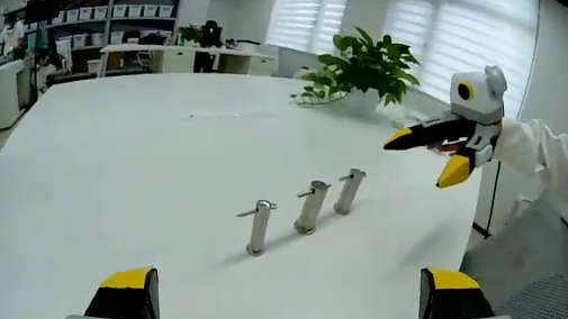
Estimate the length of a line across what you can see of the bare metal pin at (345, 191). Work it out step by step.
True size ≈ 6.7 cm
Edge pixels: (337, 212), (356, 168)
Size in the image = √((356 − 337)² + (212 − 168)²) = 48 px
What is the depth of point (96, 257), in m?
0.17
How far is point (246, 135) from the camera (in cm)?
49.0
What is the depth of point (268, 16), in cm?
372.8
